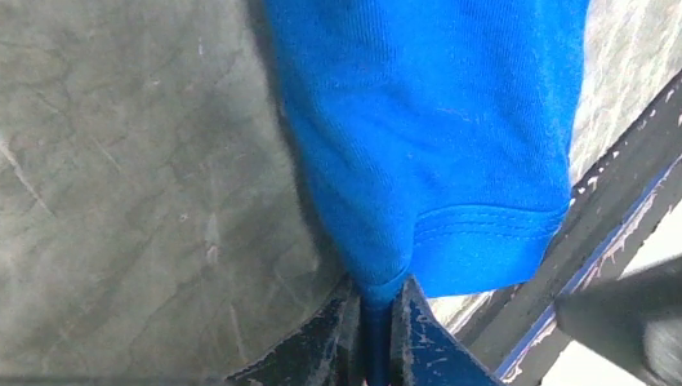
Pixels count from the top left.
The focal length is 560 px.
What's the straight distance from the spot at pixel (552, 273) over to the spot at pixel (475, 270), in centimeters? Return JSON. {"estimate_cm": 11.8}
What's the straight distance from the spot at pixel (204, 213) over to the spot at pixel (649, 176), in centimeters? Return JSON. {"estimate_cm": 28.7}
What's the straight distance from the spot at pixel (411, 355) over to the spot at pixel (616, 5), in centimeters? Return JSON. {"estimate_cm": 17.4}
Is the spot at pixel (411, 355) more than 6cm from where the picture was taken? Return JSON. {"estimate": true}
